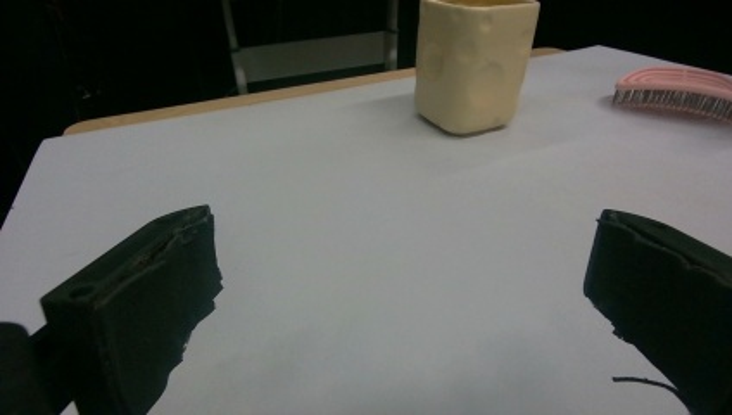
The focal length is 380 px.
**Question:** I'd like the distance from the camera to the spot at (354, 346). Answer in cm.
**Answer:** 17.8 centimeters

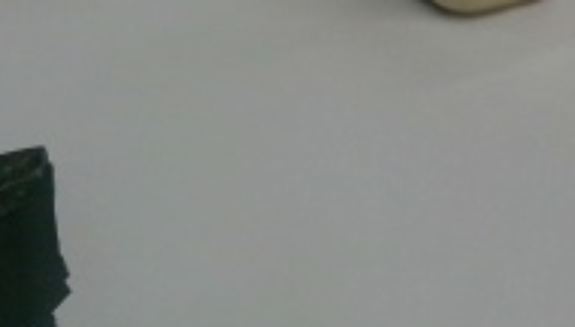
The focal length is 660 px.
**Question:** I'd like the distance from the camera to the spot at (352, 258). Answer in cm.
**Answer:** 22.0 centimeters

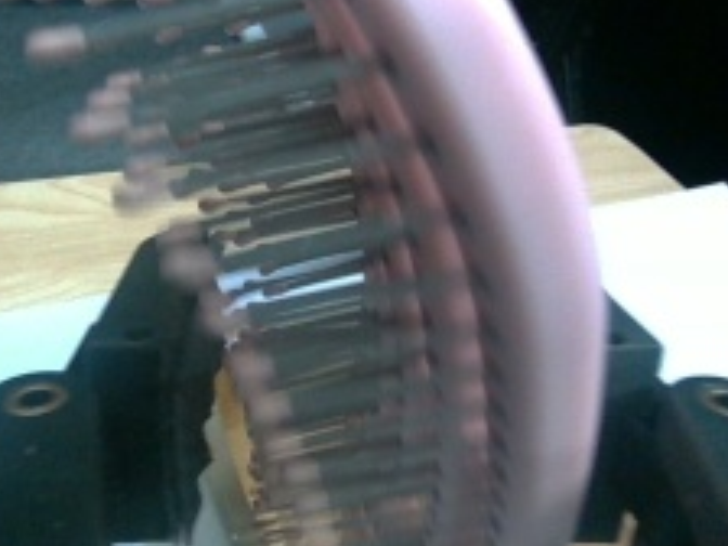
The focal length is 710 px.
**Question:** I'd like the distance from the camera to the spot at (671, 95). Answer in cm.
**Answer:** 114.5 centimeters

